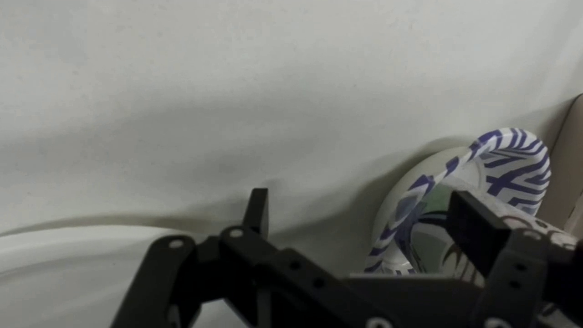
Has the plate at (519,177) got more than 51 centimeters of space between it and the camera? Write 1 for yes and 0 for no.
Answer:
0
how far past the table at (292,90) is pixel (393,141), depth-wise
(Unit: centimeters) Leave out the unit.
Answer:
4.3
How far away does pixel (446,98) sit from the point where this was shot? (Unit: centimeters) Leave out the unit.
Answer:
19.7
Identify the one closer to the camera: pixel (234,124) or pixel (268,257).
Answer:
pixel (268,257)
